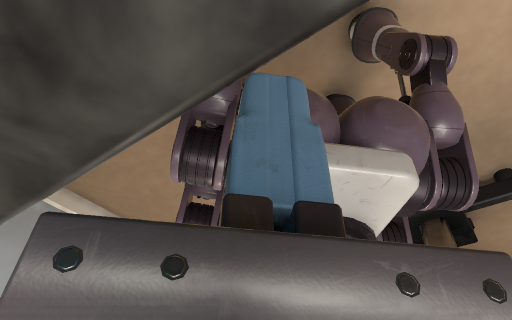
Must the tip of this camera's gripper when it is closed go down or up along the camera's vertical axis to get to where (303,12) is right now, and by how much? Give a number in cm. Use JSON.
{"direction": "up", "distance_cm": 3.7}

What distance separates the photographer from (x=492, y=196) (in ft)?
4.341

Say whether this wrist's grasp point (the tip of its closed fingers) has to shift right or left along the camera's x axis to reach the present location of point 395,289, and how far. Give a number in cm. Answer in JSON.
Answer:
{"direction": "right", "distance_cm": 2.2}

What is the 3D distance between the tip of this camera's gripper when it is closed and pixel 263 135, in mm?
37

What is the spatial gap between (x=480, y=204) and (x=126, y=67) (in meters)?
1.518

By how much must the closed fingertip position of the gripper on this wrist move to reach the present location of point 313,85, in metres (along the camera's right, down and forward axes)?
(0.170, -0.210, 0.939)

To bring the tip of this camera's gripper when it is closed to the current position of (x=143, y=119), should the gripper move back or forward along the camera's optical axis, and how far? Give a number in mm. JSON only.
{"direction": "forward", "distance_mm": 36}

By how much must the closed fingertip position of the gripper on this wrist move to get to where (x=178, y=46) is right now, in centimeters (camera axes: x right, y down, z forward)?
(-3.4, -2.8, 0.7)

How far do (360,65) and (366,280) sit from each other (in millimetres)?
1031

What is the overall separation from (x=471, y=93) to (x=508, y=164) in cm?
44.4

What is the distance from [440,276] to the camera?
0.224 ft

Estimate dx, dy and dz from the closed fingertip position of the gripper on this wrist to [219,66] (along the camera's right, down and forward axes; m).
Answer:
(-0.019, -0.022, 0.013)

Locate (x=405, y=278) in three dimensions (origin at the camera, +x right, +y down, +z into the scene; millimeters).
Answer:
(28, 22, 67)

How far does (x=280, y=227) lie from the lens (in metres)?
0.089

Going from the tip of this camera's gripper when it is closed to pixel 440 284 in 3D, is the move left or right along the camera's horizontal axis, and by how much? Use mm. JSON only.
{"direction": "right", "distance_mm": 31}

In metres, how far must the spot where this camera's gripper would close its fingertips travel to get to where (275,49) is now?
0.029

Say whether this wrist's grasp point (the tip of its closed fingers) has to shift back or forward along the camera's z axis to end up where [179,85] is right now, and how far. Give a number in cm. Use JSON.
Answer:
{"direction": "forward", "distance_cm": 2.1}

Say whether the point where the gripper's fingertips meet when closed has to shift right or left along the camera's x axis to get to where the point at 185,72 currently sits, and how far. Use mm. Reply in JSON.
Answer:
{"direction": "left", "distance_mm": 33}

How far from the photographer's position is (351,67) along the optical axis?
3.344ft

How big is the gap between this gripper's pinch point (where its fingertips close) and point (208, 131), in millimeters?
434
